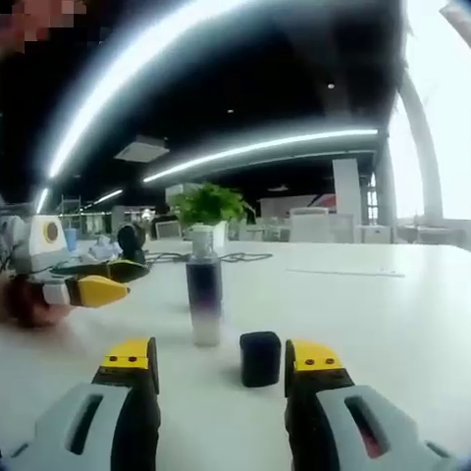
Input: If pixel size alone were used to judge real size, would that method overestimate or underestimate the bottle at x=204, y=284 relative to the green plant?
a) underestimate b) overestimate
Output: b)
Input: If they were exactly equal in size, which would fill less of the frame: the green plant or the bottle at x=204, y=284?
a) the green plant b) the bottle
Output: a)
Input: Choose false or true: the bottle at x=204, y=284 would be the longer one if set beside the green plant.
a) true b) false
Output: b)
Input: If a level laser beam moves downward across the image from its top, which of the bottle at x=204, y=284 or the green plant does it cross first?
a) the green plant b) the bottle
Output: a)
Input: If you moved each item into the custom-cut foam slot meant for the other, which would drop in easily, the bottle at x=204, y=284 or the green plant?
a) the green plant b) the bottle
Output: b)
